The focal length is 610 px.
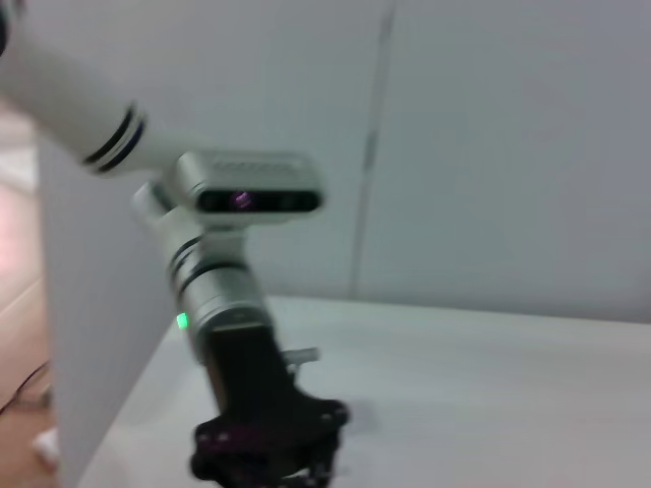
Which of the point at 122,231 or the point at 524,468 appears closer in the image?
the point at 524,468

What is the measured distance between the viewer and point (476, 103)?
27.79 inches

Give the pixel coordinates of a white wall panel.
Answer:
(92, 337)

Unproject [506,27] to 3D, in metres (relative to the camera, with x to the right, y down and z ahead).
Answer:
(0.187, -0.235, 0.670)

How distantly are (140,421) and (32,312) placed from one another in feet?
5.14

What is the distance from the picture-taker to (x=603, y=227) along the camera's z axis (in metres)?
0.77

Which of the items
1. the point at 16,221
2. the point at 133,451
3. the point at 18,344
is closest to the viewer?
the point at 133,451

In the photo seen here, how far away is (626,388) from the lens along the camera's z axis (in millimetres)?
633

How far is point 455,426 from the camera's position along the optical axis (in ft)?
1.79

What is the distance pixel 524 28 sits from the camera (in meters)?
0.67

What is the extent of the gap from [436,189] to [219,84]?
283 mm

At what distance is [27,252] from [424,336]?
187.5 cm

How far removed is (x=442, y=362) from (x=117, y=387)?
45.7cm

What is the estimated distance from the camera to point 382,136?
722mm

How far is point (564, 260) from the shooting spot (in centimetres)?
79.0

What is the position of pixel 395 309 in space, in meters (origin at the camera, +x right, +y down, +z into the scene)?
(0.075, 0.077, 0.741)

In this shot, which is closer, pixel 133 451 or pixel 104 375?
pixel 133 451

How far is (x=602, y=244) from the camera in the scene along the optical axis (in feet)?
2.56
